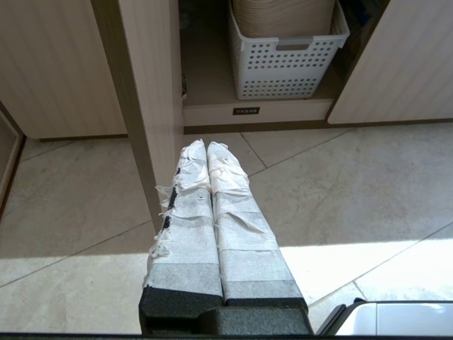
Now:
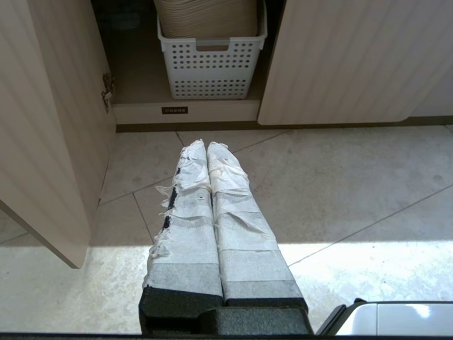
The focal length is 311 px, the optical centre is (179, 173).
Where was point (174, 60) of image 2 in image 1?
[250, 60]
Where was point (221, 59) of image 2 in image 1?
[297, 58]
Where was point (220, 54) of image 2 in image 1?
[297, 53]
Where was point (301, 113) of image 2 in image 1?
[372, 111]
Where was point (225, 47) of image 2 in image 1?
[305, 46]
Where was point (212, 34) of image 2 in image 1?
[291, 33]
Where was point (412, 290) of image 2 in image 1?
out of view
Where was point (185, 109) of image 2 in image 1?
[257, 109]
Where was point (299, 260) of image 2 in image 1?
[387, 259]
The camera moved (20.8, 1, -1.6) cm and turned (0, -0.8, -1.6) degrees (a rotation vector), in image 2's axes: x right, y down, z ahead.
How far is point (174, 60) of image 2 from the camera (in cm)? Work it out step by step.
Same point in image 1: (250, 60)
Lens distortion: small
Corrected for the turn = (250, 60) rotated by (0, 0.8, 1.6) degrees = (258, 62)
Disparity in x = 258 - 174 = 84 px
Pixels from centre = 258 - 179 = 79 px
Depth = (focal length * move right - pixels from centre * move ahead) / disparity = (311 * 20.8 - 79 * (-1.6)) / 84 = (6468.8 - (-126.4)) / 84 = 6595.2 / 84 = 78.5 cm
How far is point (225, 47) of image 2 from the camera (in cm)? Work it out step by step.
Same point in image 1: (305, 46)
Lens distortion: small
Corrected for the turn = (305, 46) rotated by (0, 0.8, 1.6) degrees = (314, 49)
Disparity in x = 314 - 225 = 89 px
Pixels from centre = 314 - 179 = 135 px
Depth = (focal length * move right - pixels from centre * move ahead) / disparity = (311 * 20.8 - 135 * (-1.6)) / 89 = (6468.8 - (-216)) / 89 = 6684.8 / 89 = 75.1 cm
